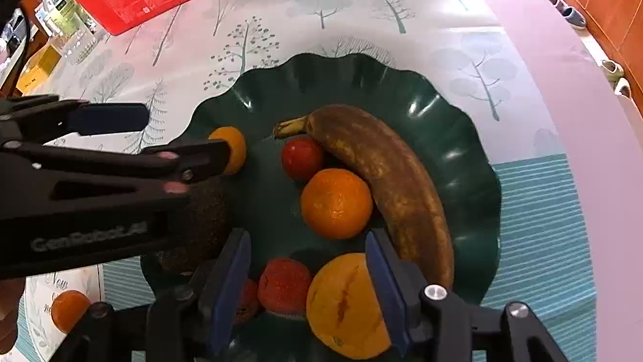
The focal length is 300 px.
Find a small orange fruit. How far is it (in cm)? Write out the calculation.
Pixel: (337, 204)
Opposite edges: (315, 231), (357, 176)
Span in pixels = √((357 - 315)² + (231 - 176)²) = 69 px
Physical span ≈ 3.8 cm
Distance from the camera = focal length · physical span / span in pixels = 300 · 3.8 / 69 = 16.5 cm
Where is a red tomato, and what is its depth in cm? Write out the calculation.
Pixel: (302, 154)
Opposite edges: (286, 172), (316, 142)
Span in pixels = √((316 - 286)² + (172 - 142)²) = 42 px
Physical span ≈ 2.7 cm
Distance from the camera = focal length · physical span / span in pixels = 300 · 2.7 / 42 = 19.3 cm
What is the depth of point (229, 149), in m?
0.145
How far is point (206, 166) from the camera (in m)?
0.123
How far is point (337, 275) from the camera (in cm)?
12.6
